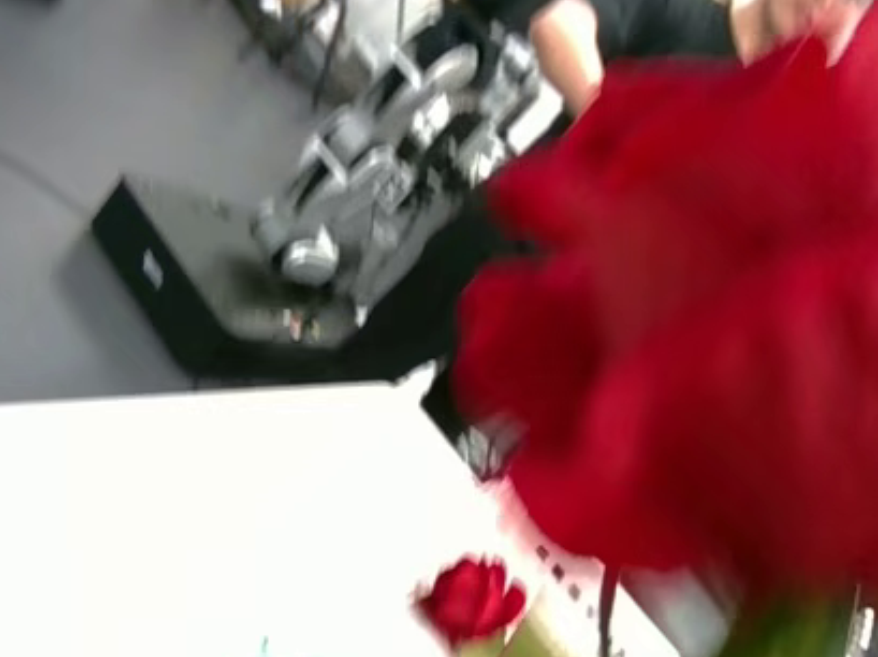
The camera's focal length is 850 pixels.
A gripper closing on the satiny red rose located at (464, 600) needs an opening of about 78 mm.
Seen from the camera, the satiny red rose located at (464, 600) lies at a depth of 728 mm.
